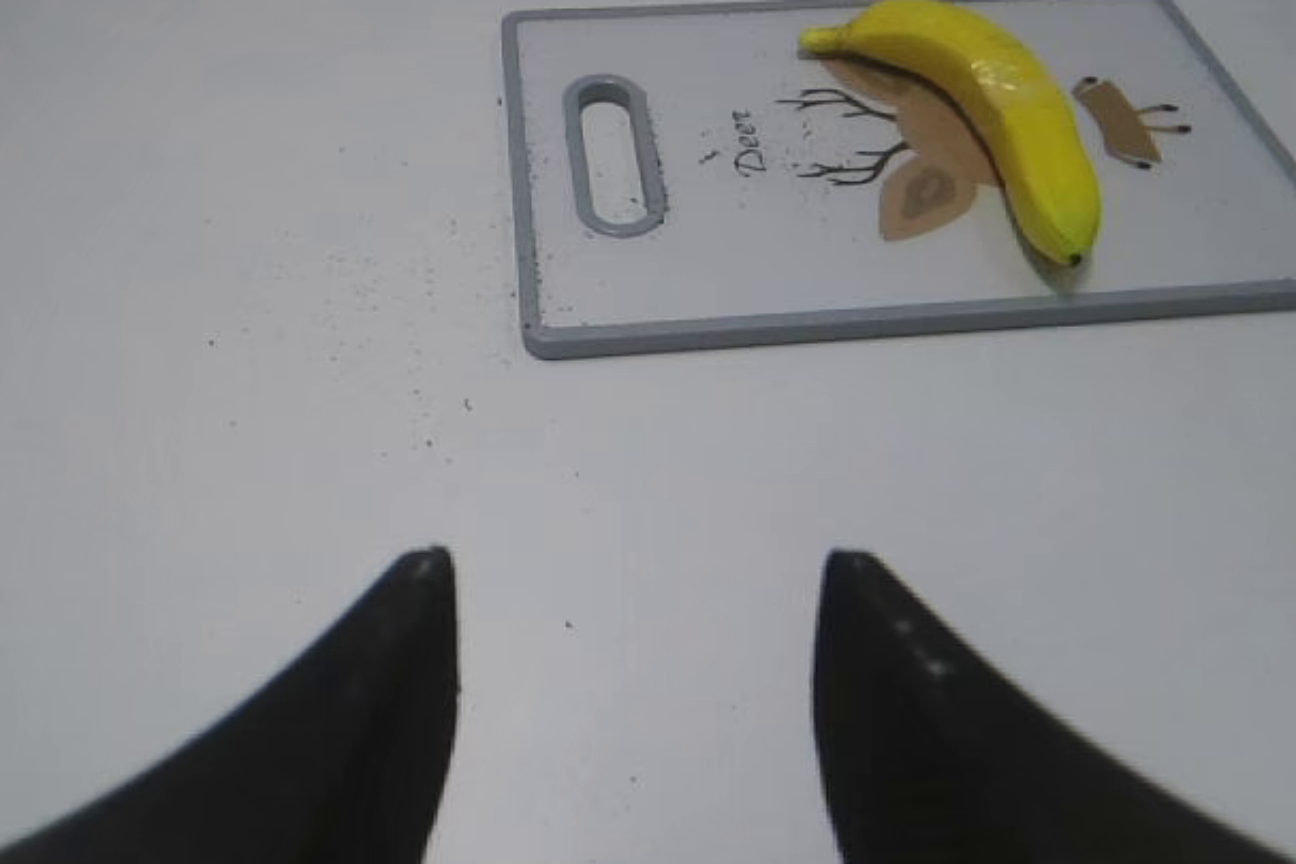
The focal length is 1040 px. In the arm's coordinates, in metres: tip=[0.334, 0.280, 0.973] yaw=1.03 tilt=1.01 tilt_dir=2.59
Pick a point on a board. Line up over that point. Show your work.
Board: at (571, 329)
Going straight down, the gripper lands: below the picture
Offset right in the picture ≈ -0.018 m
Offset up in the picture ≈ 0.217 m
Picture right, in the arm's axes = (cos(yaw), sin(yaw)) = (cos(1.03), sin(1.03)) = (0.515, 0.857)
Picture up, in the arm's axes = (-sin(yaw), cos(yaw)) = (-0.857, 0.515)
Move = offset right × picture right + offset up × picture up = -0.018 × (0.515, 0.857) + 0.217 × (-0.857, 0.515) = (-0.195, 0.096) m
Target = tip + move = (0.334, 0.280) + (-0.195, 0.096) = (0.139, 0.376) m
Length of the move = √((-0.195)² + 0.096²) = 0.217 m
Already lined up (within 0.02 m)? 0.217 ≥ 0.02, so no
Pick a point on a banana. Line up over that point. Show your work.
Banana: at (987, 84)
Going straight down, the gripper lands: below the picture
Offset right in the picture ≈ 0.161 m
Offset up in the picture ≈ 0.328 m
Picture right, in the arm's axes = (cos(yaw), sin(yaw)) = (cos(1.03), sin(1.03)) = (0.515, 0.857)
Picture up, in the arm's axes = (-sin(yaw), cos(yaw)) = (-0.857, 0.515)
Move = offset right × picture right + offset up × picture up = 0.161 × (0.515, 0.857) + 0.328 × (-0.857, 0.515) = (-0.198, 0.307) m
Target = tip + move = (0.334, 0.280) + (-0.198, 0.307) = (0.136, 0.587) m
Length of the move = √((-0.198)² + 0.307²) = 0.365 m
Already lined up (within 0.02 m)? 0.365 ≥ 0.02, so no
